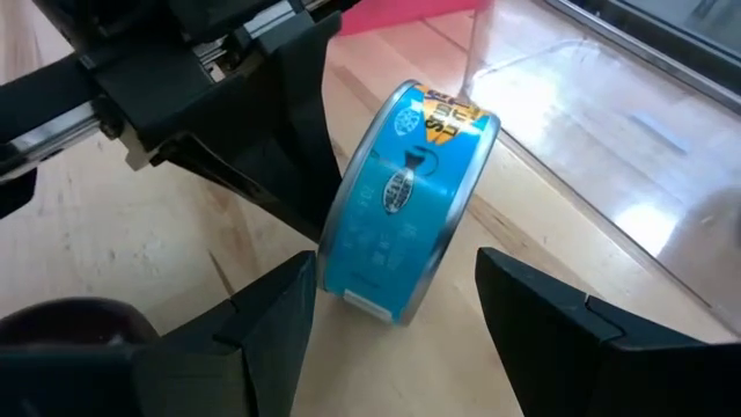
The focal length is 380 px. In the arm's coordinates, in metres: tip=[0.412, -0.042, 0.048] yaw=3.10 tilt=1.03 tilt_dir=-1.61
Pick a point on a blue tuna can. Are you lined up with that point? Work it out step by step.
Blue tuna can: pixel (405, 227)
Spot straight below the gripper: (405, 269)
Offset right in the image ≈ 0.000 m
Offset up in the image ≈ 0.006 m
Image right, in the arm's axes = (cos(yaw), sin(yaw)) = (cos(3.10), sin(3.10)) = (-0.999, 0.042)
Image up, in the arm's axes = (-sin(yaw), cos(yaw)) = (-0.042, -0.999)
Move = offset right · image right + offset up · image up = 0.000 · (-0.999, 0.042) + 0.006 · (-0.042, -0.999) = (0.000, -0.006) m
New position = tip + move = (0.412, -0.042) + (0.000, -0.006) = (0.412, -0.048) m
Length of the move = √(0.000² + (-0.006)²) = 0.006 m
Lined up (within 0.02 m)? 0.006 < 0.02, so yes
